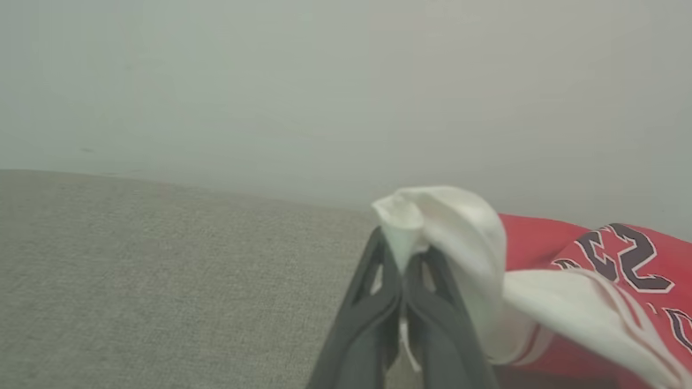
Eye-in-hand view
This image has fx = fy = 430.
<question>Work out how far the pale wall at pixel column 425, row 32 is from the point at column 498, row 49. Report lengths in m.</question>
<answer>around 0.083 m</answer>
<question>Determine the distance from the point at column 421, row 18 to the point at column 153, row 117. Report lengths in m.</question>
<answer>around 0.338 m</answer>
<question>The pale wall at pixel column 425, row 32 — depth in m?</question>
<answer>around 0.469 m</answer>
